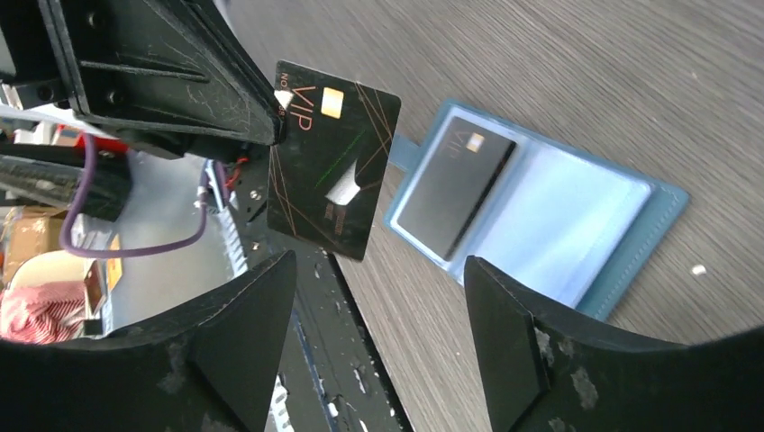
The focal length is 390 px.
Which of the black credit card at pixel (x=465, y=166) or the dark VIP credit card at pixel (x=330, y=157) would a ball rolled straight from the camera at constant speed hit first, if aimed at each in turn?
The dark VIP credit card
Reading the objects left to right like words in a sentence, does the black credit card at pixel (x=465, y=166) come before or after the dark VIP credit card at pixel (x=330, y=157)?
After
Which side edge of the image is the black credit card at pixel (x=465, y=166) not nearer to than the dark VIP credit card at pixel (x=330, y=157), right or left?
Left
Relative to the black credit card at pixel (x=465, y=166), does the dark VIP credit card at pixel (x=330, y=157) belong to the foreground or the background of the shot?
The foreground
